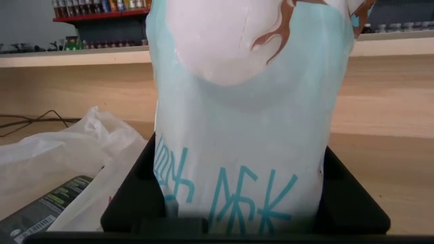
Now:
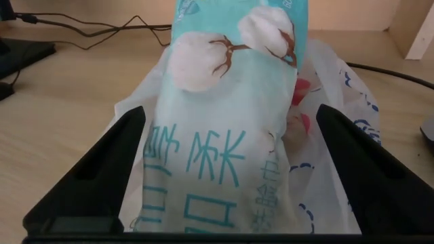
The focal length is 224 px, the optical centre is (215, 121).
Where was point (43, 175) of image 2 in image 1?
out of view
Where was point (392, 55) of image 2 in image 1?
hidden
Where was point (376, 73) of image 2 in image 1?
hidden
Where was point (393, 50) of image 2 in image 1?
hidden
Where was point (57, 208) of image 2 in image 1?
on the gripper
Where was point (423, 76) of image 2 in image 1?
hidden
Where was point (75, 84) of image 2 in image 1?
out of view
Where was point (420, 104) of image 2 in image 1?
hidden
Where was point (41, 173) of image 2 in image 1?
out of view
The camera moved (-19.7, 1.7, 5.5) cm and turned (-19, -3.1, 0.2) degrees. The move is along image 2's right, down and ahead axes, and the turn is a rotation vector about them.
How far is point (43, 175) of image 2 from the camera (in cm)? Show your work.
Same point in image 1: out of view, so can't triangulate
Estimated depth ≈ 27.8 cm
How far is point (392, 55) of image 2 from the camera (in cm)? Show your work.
Same point in image 1: hidden, so can't triangulate
Estimated depth ≈ 36.0 cm
